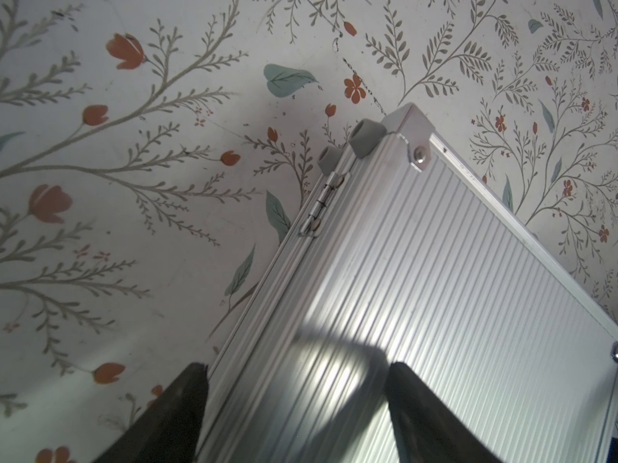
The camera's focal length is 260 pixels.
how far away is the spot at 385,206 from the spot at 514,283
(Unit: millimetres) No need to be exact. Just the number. 80
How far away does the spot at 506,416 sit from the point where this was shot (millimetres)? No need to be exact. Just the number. 118
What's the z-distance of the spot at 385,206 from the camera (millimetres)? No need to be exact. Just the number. 97
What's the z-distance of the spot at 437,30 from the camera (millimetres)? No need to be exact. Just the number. 202
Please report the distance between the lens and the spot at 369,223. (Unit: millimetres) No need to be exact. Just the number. 93
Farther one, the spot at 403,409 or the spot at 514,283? spot at 514,283
